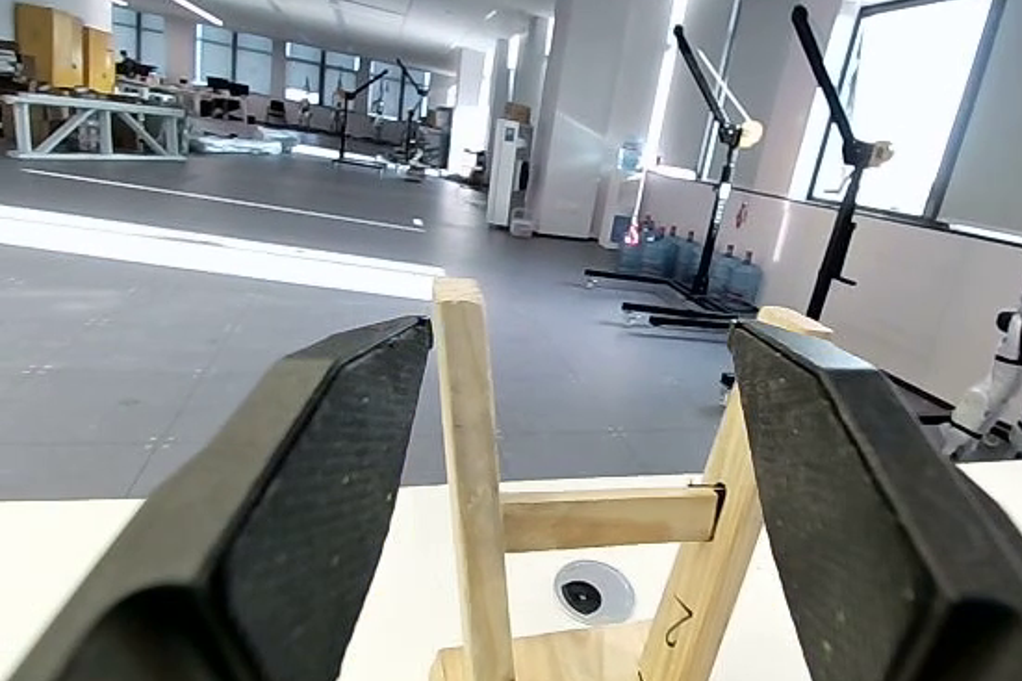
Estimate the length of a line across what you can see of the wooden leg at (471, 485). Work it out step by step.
Real size ≈ 1.6 cm
Edge pixels: (449, 487), (497, 483)
Size in the image = √((497 − 449)² + (487 − 483)²) = 48 px
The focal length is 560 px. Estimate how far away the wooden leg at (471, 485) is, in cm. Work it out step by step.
Distance from the camera = focal length × real size / size in the image = 560 × 1.6 / 48 = 18.7 cm
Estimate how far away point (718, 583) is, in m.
0.222
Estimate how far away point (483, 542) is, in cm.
18.9
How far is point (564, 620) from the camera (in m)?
0.358
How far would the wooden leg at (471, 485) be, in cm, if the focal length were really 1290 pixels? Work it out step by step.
Distance from the camera = focal length × real size / size in the image = 1290 × 1.6 / 48 = 43.0 cm
